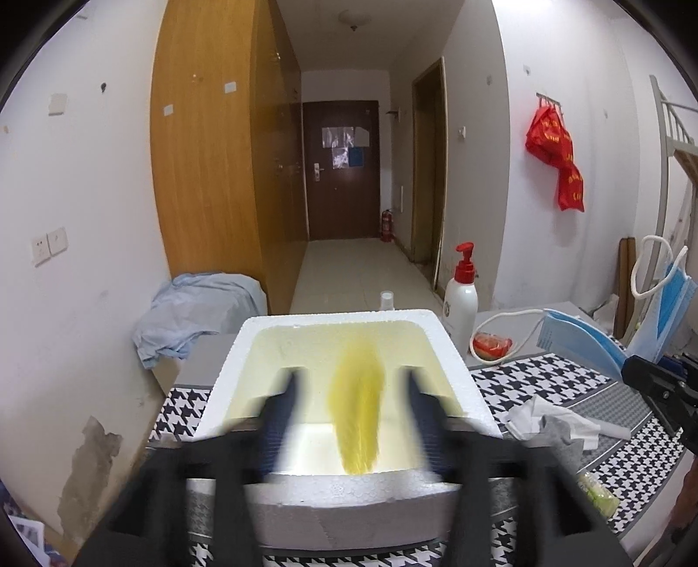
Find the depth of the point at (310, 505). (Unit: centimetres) around 9.5 centimetres
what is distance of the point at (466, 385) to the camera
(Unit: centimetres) around 16.0 centimetres
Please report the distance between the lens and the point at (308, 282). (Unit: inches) around 99.2 inches
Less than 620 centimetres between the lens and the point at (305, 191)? yes
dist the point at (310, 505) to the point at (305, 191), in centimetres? around 378.6 centimetres
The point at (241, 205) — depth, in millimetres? around 1168 millimetres
